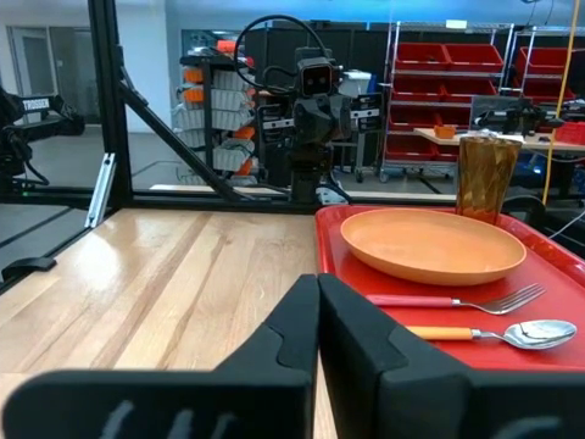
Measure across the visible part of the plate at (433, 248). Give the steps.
Physical size ≈ 23.1 cm
Opposite edges: (343, 236), (524, 259)
Apparent size = √((524 − 343)² + (259 − 236)²) = 182 px
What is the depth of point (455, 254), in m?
0.560
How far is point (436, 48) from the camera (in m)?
3.713
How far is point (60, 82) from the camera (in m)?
4.665
